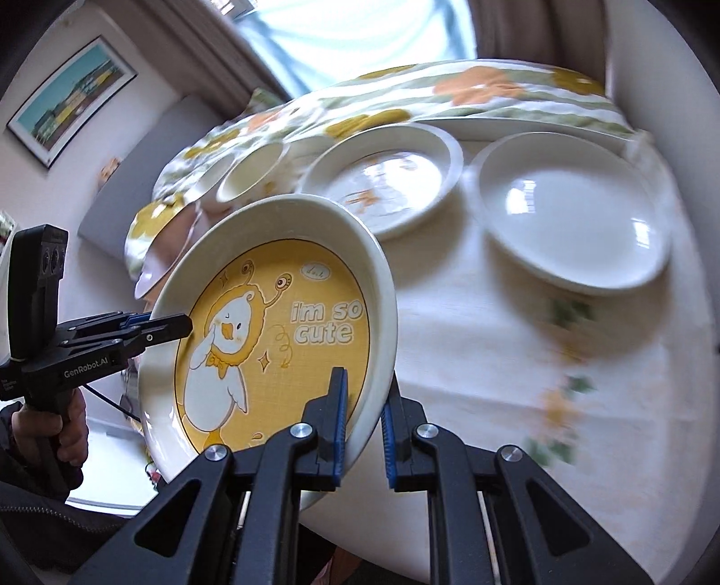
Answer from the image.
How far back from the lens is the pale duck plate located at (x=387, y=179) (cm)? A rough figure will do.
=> It's about 27 centimeters away.
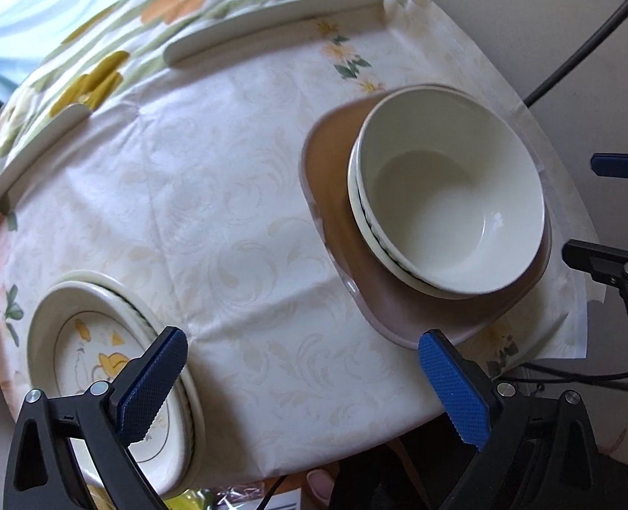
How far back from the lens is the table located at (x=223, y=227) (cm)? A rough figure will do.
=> It's about 19 centimeters away.
